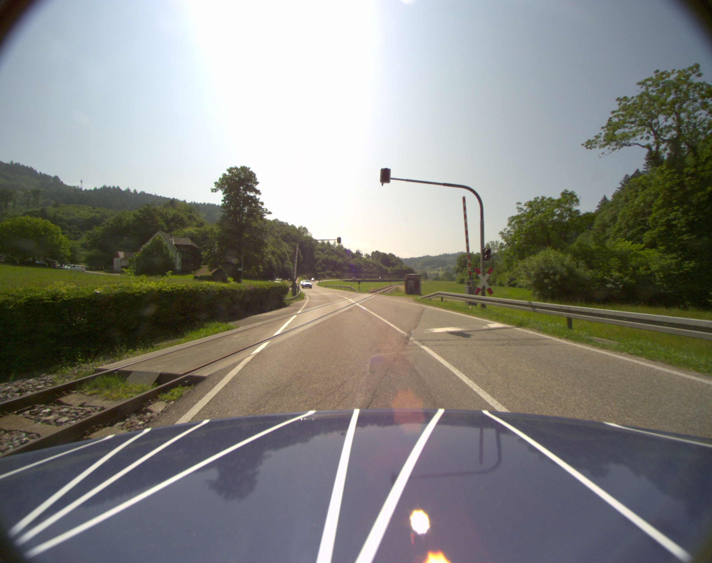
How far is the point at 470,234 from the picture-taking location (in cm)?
1181

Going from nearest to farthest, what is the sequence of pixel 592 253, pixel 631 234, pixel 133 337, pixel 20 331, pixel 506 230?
pixel 20 331 < pixel 133 337 < pixel 592 253 < pixel 506 230 < pixel 631 234

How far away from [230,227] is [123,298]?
63.7 metres

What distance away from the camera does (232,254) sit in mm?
57918

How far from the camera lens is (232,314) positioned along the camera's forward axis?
10731 millimetres

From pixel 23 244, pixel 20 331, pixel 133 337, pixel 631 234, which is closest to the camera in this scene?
pixel 20 331

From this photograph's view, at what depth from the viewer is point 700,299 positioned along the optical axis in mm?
18944

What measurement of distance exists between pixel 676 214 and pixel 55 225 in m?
107

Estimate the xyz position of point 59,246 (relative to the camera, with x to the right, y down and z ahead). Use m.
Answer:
(-72.83, -9.14, 61.18)

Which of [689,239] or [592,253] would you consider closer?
[689,239]

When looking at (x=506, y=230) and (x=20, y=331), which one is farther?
(x=506, y=230)

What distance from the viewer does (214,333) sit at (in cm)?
798

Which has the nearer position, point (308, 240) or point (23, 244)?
point (308, 240)

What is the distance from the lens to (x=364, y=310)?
1290 centimetres

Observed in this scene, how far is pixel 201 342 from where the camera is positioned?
6772mm

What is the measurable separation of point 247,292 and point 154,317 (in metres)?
4.50

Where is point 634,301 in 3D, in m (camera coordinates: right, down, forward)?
(23.48, 1.45, 21.18)

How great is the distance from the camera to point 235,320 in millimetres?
10838

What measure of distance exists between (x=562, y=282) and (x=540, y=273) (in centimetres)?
182

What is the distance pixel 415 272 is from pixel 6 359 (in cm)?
2854

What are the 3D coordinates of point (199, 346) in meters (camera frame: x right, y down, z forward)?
(-4.01, 1.58, 6.35)

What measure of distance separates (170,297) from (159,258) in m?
81.0

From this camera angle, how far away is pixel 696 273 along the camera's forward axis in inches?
709
